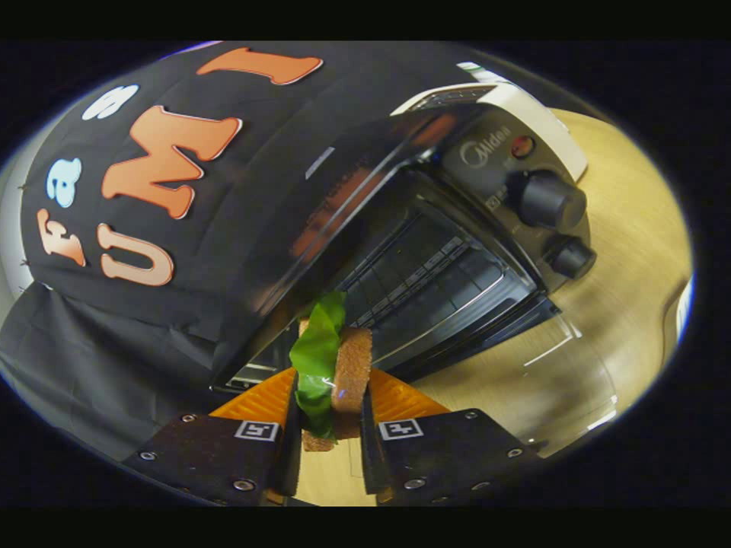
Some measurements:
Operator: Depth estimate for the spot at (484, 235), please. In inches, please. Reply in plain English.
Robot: Along the camera's viewing axis, the spot at (484, 235) is 4.2 inches out.
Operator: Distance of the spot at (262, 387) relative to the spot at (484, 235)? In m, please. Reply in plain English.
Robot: The distance from the spot at (484, 235) to the spot at (262, 387) is 0.133 meters.
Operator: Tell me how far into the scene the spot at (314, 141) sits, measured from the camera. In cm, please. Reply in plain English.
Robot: The spot at (314, 141) has a depth from the camera of 44.5 centimeters.
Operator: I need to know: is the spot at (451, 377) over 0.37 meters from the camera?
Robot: no
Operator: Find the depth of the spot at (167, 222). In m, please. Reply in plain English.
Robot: The camera is separated from the spot at (167, 222) by 0.468 meters.
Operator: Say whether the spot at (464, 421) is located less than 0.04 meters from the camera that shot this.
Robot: no
